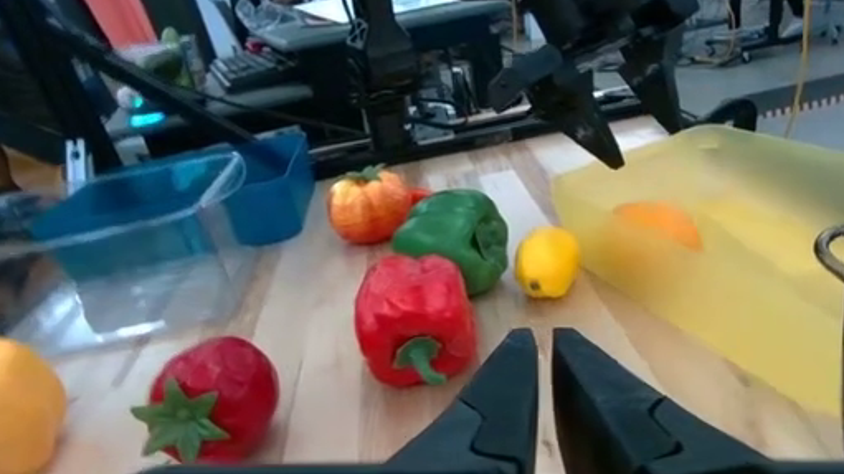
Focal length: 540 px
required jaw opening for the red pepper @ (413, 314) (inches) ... 2.7
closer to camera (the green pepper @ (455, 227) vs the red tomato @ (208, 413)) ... red tomato
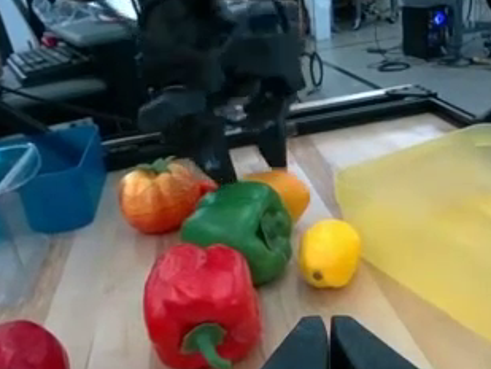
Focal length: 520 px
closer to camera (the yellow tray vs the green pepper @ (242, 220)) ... green pepper
